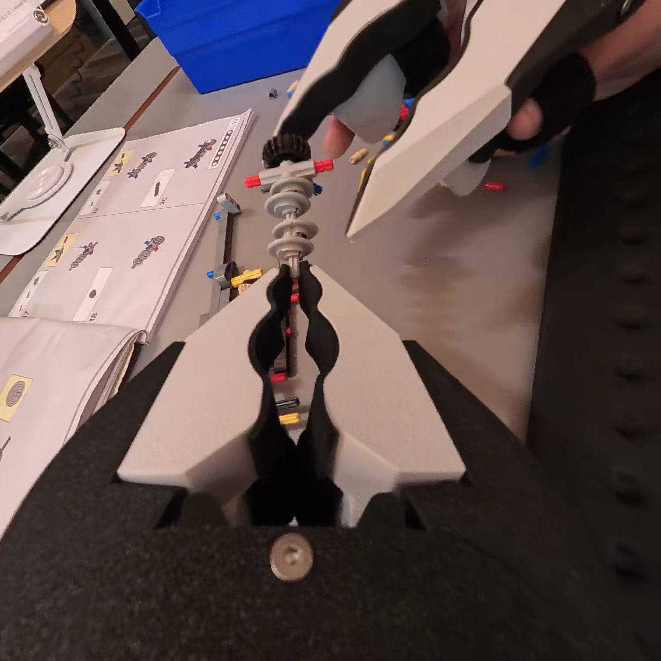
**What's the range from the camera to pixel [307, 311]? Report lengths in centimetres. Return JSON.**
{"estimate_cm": 12.5}

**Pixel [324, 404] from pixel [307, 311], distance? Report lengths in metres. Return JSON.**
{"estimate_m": 0.052}

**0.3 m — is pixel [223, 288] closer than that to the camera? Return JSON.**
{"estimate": true}

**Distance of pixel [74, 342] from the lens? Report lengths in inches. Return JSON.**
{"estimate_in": 9.9}

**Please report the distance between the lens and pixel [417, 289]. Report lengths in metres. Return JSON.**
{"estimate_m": 0.209}

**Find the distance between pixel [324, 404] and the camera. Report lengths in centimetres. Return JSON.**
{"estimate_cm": 7.9}

